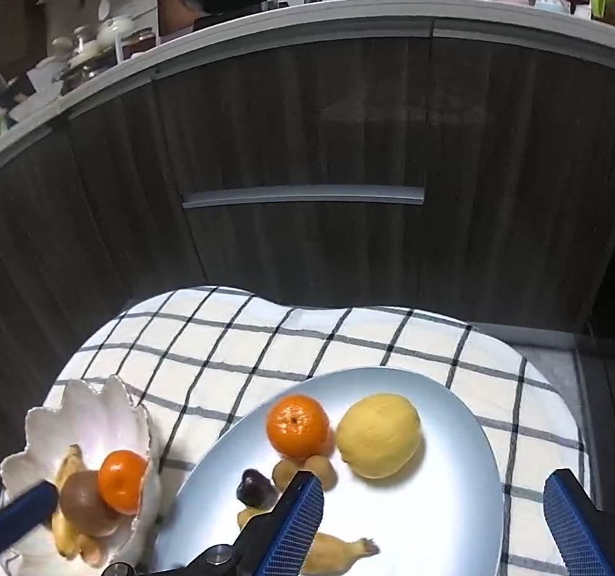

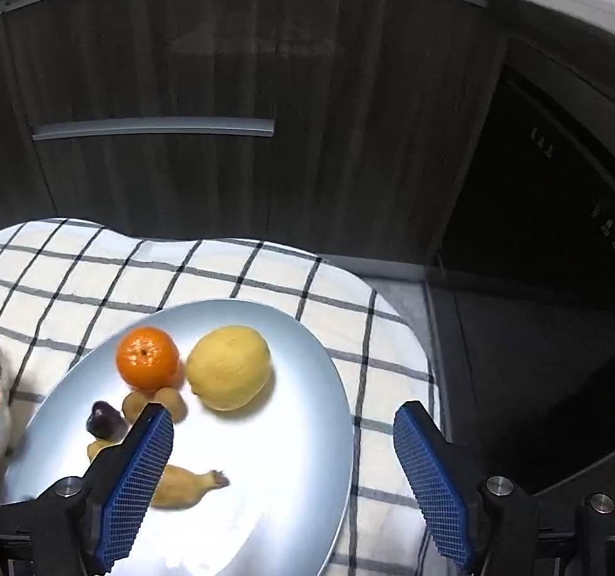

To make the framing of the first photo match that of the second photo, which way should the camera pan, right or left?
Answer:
right
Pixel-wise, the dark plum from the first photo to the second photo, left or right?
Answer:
left
